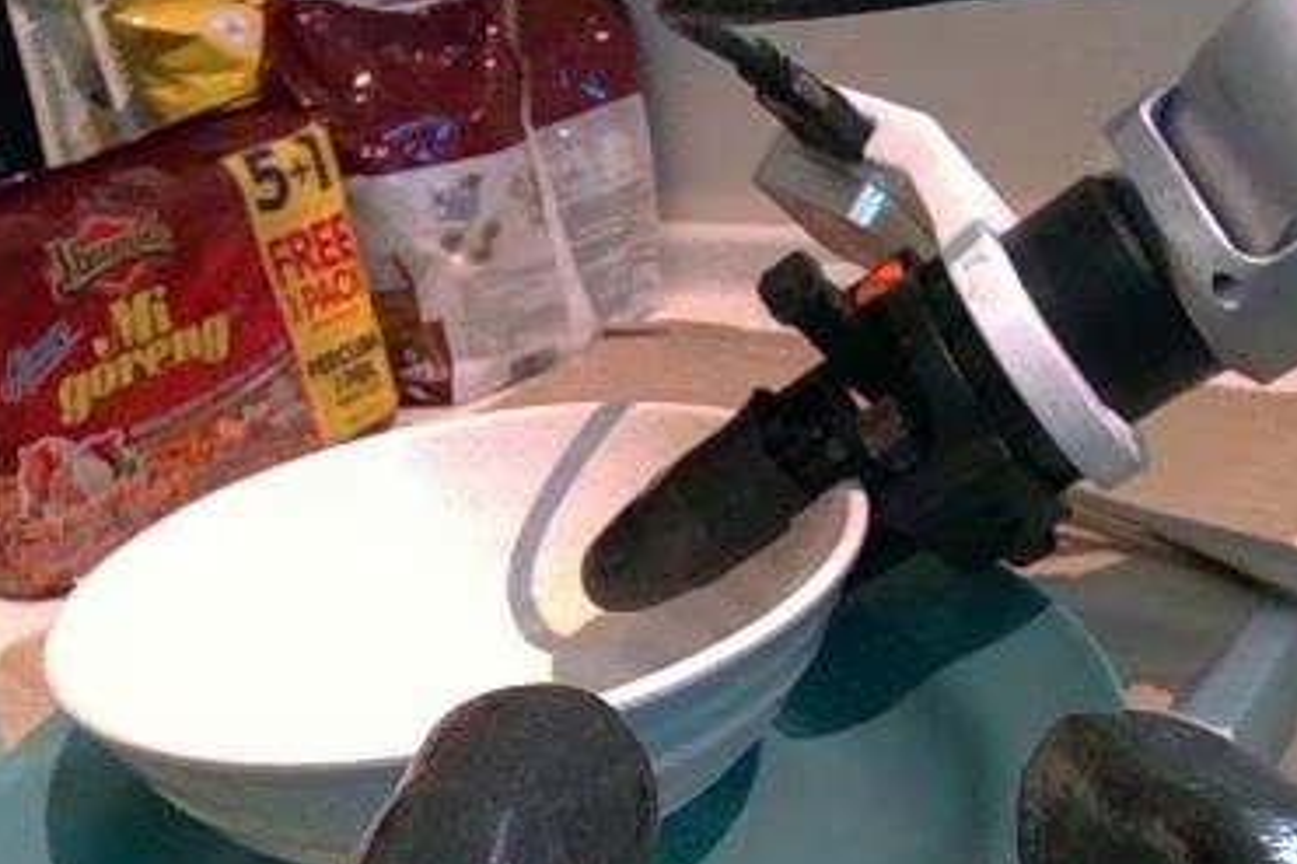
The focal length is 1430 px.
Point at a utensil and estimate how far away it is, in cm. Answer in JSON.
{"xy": [267, 648], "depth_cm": 31.9}
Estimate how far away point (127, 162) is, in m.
0.479
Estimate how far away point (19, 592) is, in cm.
46.3
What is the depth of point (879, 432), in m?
0.283
